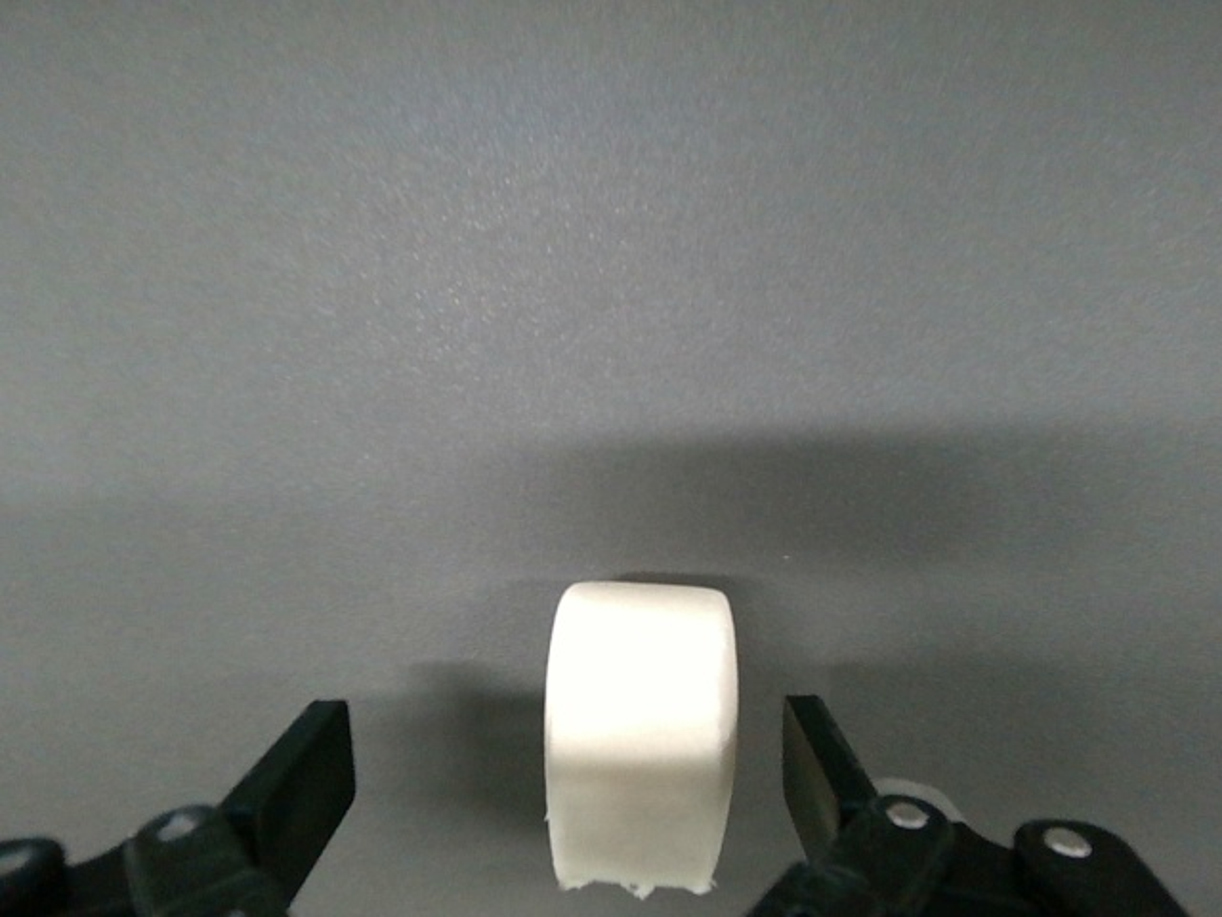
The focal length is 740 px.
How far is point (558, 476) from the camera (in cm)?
16.9
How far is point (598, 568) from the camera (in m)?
0.171
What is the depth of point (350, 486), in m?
0.173
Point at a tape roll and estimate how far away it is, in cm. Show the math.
Position in the image: (642, 755)
Endpoints: (545, 739), (736, 739)
Apparent span = 736 - 545 = 191 px
Actual span ≈ 3.6 cm
Distance from the camera = focal length × actual span / apparent span = 740 × 3.6 / 191 = 13.9 cm
